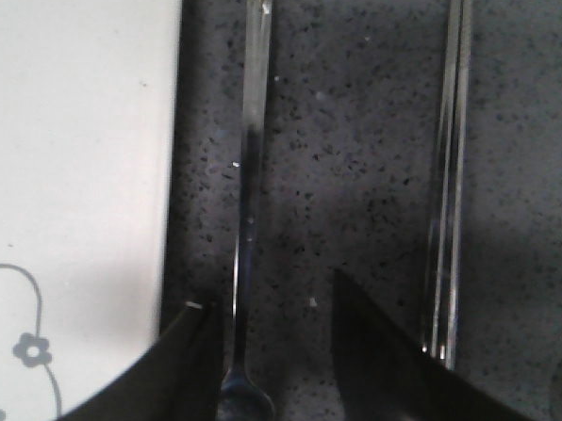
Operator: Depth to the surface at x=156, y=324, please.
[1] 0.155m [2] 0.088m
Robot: 1
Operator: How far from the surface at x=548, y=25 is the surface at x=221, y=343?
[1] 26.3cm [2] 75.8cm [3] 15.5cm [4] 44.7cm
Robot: 3
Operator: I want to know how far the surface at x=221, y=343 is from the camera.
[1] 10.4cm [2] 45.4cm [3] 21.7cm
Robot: 1
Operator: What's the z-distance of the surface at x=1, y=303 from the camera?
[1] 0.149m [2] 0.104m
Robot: 1
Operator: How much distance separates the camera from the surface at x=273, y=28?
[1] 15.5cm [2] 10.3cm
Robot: 1
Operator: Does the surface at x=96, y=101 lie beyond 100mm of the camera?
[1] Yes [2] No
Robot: 1
